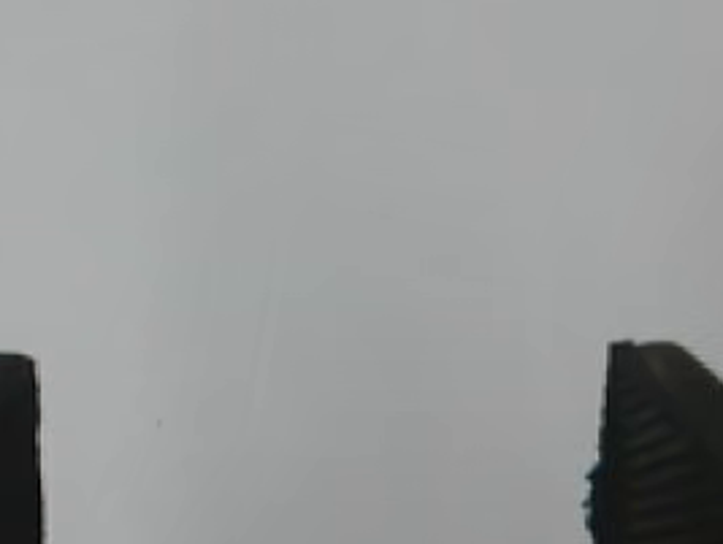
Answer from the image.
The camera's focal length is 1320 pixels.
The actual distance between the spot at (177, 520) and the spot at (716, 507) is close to 281 mm.
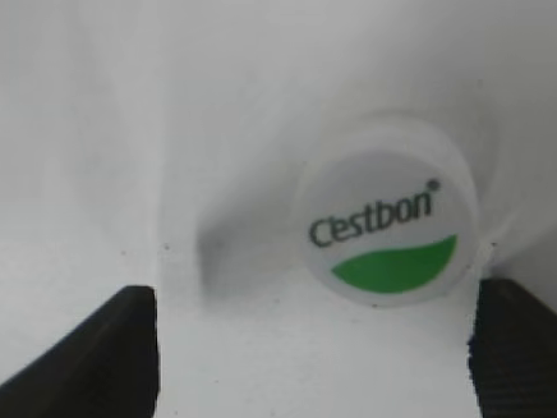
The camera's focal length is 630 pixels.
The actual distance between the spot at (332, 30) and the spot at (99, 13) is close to 38 mm.
